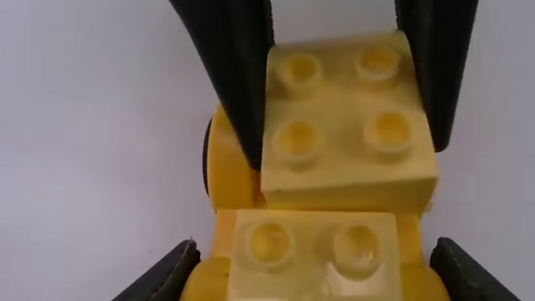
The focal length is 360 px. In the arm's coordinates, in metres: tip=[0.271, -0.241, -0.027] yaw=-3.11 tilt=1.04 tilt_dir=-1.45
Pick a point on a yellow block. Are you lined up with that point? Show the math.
Yellow block: pixel (345, 102)
Going straight down, the gripper lands at: (307, 263)
Offset right in the image ≈ 0.015 m
Offset up in the image ≈ 0.022 m
Image right, in the arm's axes = (cos(yaw), sin(yaw)) = (cos(-3.11), sin(-3.11)) = (-1.000, -0.032)
Image up, in the arm's axes = (-sin(yaw), cos(yaw)) = (0.032, -1.000)
Move = offset right * image right + offset up * image up = 0.015 * (-1.000, -0.032) + 0.022 * (0.032, -1.000) = (-0.014, -0.022) m
Target = tip + move = (0.271, -0.241) + (-0.014, -0.022) = (0.257, -0.263) m
Distance to move = sqrt((-0.014)^2 + (-0.022)^2) = 0.026 m
Lined up (within 0.02 m)? 0.026 >= 0.02, so no
